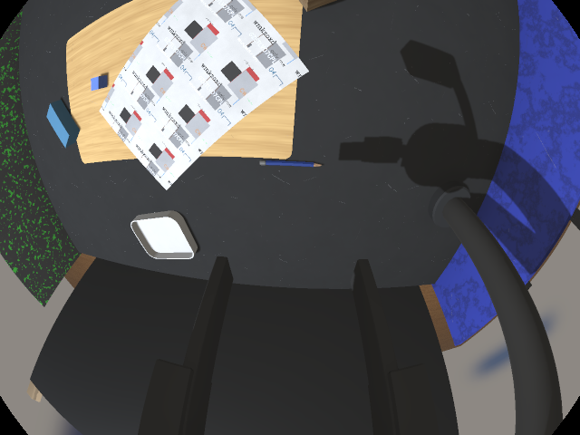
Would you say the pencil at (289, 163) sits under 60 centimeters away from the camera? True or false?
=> true
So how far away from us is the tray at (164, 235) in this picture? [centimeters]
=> 39.0 centimeters
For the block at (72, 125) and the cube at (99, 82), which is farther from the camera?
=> the block
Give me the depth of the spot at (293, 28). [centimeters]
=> 18.4 centimeters
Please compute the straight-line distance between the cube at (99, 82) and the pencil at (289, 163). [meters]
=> 0.349 meters
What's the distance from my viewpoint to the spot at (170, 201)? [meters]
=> 0.343 meters
